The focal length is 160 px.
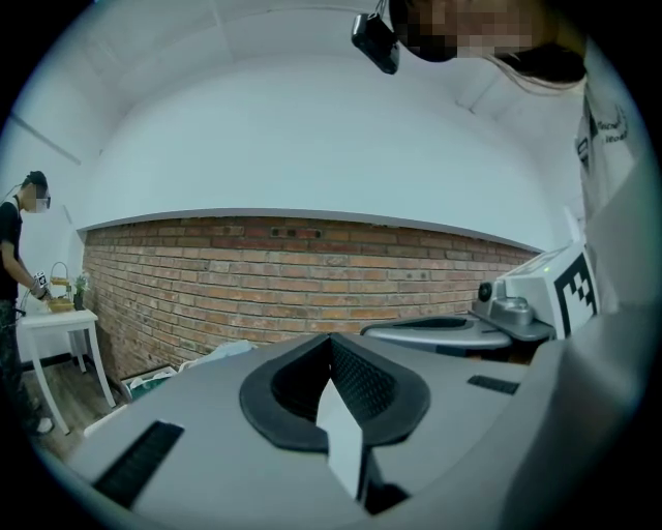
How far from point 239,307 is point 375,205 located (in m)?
0.72

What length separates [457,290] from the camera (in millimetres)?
715

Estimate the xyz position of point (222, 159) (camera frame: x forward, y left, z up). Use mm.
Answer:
(541, 474, 457)

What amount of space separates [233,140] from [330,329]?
984 mm

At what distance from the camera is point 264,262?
2.146 feet

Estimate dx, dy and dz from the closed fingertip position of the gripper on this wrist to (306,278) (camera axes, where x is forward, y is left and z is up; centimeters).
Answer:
(55.0, 10.5, -1.8)

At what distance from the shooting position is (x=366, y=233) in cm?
70.5

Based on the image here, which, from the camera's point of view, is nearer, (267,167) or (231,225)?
(267,167)

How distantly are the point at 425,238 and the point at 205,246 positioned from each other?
110.4cm

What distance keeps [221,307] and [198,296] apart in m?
0.14

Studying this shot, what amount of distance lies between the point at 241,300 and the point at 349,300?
0.47 m

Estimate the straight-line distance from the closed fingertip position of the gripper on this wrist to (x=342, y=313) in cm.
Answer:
57.0

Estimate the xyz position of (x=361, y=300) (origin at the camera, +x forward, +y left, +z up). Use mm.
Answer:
(666, -141, -169)

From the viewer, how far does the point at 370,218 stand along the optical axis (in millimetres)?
607

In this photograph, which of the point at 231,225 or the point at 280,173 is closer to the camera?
the point at 280,173

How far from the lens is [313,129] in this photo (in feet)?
1.90

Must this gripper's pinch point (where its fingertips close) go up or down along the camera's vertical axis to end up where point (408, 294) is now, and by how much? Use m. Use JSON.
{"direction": "down", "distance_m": 0.099}

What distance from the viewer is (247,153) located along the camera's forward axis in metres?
0.55

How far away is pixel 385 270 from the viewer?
691 millimetres

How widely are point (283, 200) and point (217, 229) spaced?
15.43 inches

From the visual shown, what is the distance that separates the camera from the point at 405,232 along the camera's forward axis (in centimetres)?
72.3

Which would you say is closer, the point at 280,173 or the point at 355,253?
the point at 280,173

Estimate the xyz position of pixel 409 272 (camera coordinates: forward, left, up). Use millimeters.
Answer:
(700, -383, -50)

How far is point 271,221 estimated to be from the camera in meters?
0.68

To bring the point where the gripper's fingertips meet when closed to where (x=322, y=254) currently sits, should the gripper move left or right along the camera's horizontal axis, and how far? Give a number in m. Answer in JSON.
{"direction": "left", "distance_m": 0.039}
